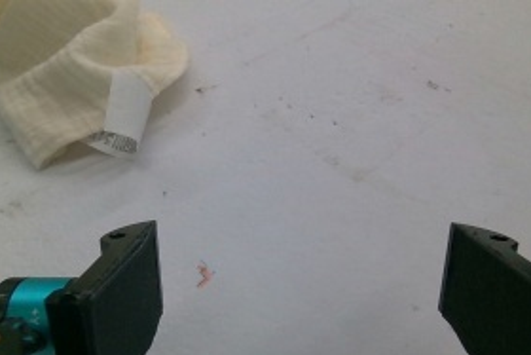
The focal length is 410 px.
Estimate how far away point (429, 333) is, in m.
0.15
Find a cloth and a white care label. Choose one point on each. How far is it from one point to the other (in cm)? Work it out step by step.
Cloth: at (91, 42), depth ≈ 21.1 cm
White care label: at (118, 139), depth ≈ 21.5 cm
Difference in the image plane ≈ 5.1 cm
Depth difference = 21.5 − 21.1 = 0.4 cm
Total distance = √(difference in the image plane² + depth difference²) = √(5.1² + 0.4²) = 5.1 cm
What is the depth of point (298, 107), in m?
0.24
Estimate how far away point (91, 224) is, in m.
0.19
